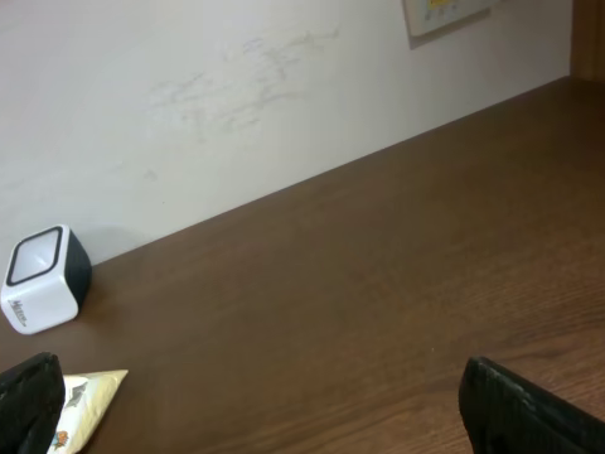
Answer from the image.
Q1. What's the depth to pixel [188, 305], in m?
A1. ~0.447 m.

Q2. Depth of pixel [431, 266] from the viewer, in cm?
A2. ~38.8 cm.

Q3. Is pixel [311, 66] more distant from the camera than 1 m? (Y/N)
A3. N.

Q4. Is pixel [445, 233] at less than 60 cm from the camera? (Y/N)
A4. Y.

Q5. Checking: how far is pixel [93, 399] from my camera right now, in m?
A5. ~0.306 m.

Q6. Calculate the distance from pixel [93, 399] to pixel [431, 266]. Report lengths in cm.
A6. ~30.9 cm.

